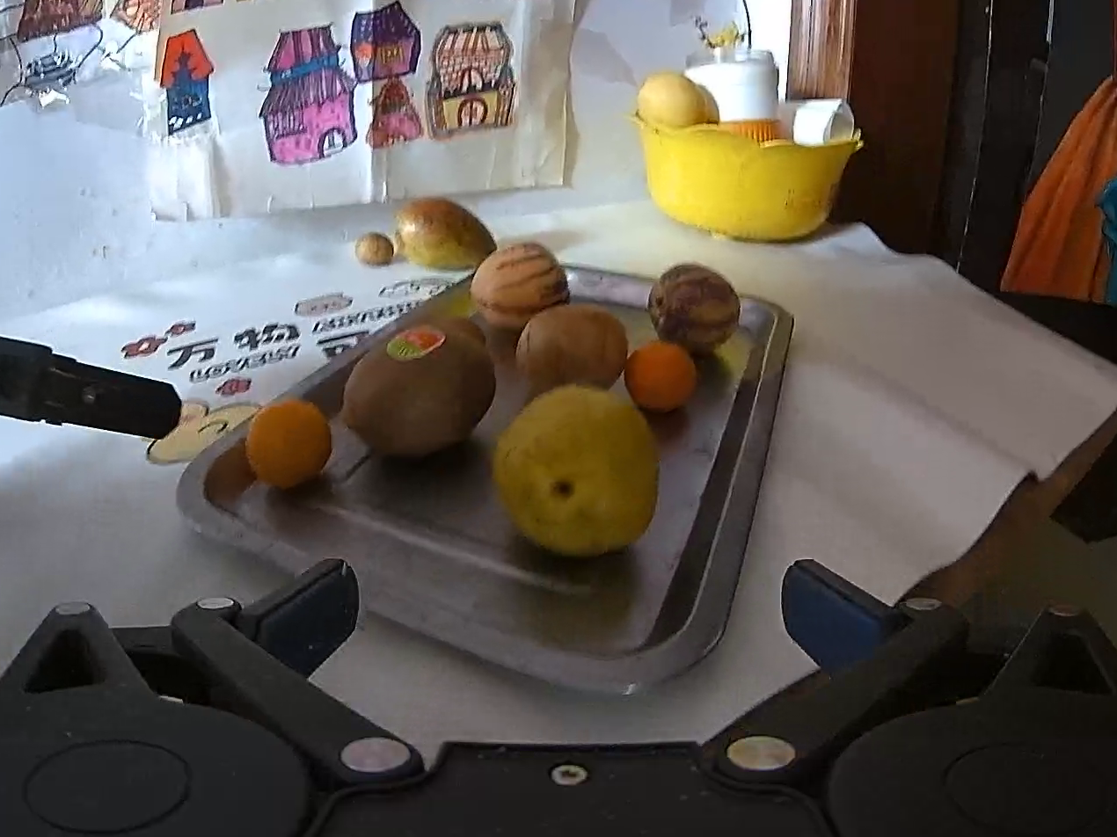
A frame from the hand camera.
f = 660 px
(1) Does the large yellow fruit at (579, 458) measure less than 3 centimeters from side to side? (yes/no)
Solution: No
(2) I need to know which of the lemon at (672, 100) and the large yellow fruit at (579, 458) is farther from the camera.
Solution: The lemon
(3) How much distance lies between the yellow bowl at (716, 180) and the lemon at (672, 100), point to point in centimeters?
Solution: 7.3 centimeters
